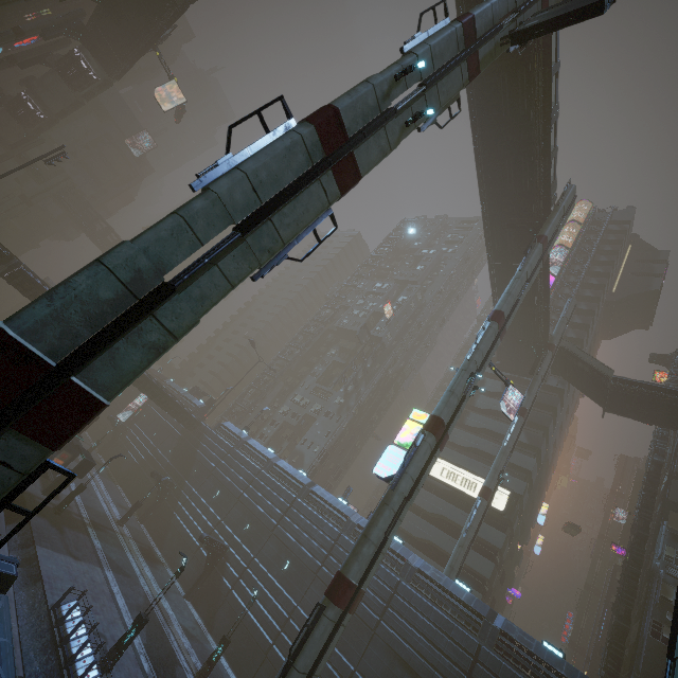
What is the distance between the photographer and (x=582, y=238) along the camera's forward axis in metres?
60.5

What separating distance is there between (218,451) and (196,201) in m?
39.6

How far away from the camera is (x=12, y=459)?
576cm

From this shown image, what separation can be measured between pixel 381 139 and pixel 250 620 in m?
34.0

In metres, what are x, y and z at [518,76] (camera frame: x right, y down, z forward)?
(12.63, -18.44, 23.84)

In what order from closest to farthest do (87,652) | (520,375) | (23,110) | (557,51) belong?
(87,652) → (557,51) → (520,375) → (23,110)

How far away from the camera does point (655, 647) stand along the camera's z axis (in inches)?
1002

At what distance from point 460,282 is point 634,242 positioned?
30778 millimetres

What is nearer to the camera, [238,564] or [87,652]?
[87,652]

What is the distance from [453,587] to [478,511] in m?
6.57

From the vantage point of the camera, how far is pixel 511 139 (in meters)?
26.8

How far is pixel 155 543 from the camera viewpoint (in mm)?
35562

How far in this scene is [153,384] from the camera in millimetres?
40281

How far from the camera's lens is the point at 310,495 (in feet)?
109

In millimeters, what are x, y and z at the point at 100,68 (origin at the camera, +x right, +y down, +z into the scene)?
(-34133, -38674, 48438)

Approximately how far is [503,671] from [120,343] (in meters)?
27.4

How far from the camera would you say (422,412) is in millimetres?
20328

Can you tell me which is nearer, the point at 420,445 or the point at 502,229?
the point at 420,445

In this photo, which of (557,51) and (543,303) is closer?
(557,51)

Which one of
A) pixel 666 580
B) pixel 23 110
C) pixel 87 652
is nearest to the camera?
pixel 87 652

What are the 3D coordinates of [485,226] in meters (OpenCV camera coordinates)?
(14.78, -11.37, 34.16)

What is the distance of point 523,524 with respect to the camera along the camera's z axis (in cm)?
4181

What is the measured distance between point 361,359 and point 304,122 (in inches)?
2309
